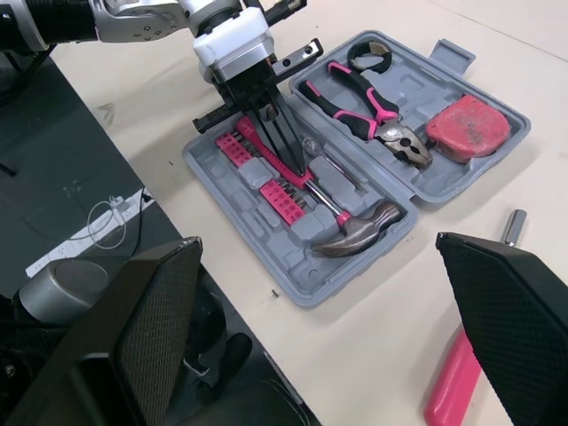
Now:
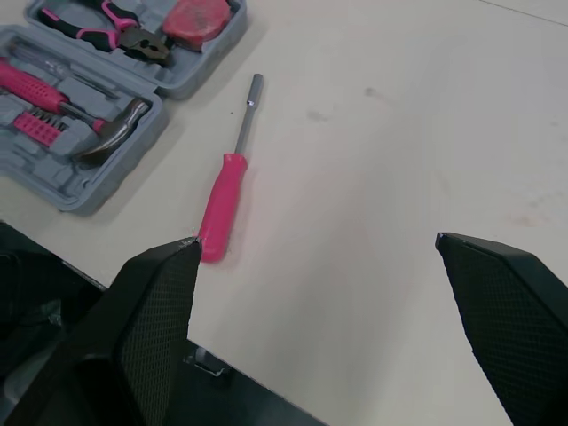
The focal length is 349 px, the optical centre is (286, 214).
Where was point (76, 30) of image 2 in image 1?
[335, 110]
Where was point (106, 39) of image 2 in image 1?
[366, 127]
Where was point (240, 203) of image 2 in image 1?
hidden
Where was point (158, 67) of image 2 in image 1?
[416, 171]
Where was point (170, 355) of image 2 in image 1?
on the gripper
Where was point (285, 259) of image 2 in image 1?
out of view
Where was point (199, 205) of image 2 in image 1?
[434, 345]
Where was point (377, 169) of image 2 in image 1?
out of view
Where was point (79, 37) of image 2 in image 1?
[337, 118]
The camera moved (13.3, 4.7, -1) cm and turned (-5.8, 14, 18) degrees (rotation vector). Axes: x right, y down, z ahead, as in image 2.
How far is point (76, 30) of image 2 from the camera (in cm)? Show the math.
Match in image 1: (335, 110)
Lens distortion: small
Without the rotation = (335, 110) rotated by (5.8, -14, -18) degrees = (209, 73)
Disparity in x = 209 - 76 = 133 px
Pixels from centre = 209 - 286 = -77 px
Depth = (focal length · move right - pixels from centre · move ahead) / disparity = (349 · 13.3 - (-77) · (-1)) / 133 = (4641.7 - 77) / 133 = 4564.7 / 133 = 34.3 cm
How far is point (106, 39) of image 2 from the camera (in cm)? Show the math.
Match in image 1: (366, 127)
Lens distortion: small
Without the rotation = (366, 127) rotated by (5.8, -14, -18) degrees = (245, 83)
Disparity in x = 245 - 106 = 139 px
Pixels from centre = 245 - 286 = -41 px
Depth = (focal length · move right - pixels from centre · move ahead) / disparity = (349 · 13.3 - (-41) · (-1)) / 139 = (4641.7 - 41) / 139 = 4600.7 / 139 = 33.1 cm
